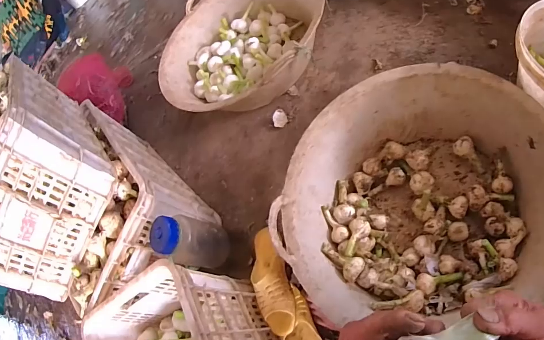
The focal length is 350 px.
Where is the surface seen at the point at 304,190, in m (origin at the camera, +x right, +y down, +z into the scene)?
(0.063, 0.039, 0.674)

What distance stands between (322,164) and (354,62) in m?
0.36

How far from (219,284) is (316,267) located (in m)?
0.21

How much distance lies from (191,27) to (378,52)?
2.053 ft

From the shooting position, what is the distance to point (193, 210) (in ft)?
2.67

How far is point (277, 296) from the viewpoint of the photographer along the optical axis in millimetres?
680

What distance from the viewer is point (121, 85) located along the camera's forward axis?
1340mm

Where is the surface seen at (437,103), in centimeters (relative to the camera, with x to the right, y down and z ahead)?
(33.8, -14.3, 66.3)

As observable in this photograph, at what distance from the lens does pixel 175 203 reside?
0.77m

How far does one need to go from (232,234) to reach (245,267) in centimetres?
9.2

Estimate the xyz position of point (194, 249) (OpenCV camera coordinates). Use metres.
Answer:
(-0.160, 0.152, 0.678)

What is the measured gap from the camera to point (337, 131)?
0.71 metres

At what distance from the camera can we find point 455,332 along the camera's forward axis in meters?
0.22

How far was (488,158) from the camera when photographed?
638 mm

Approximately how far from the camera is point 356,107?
68.7cm

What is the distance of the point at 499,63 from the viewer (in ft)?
2.29
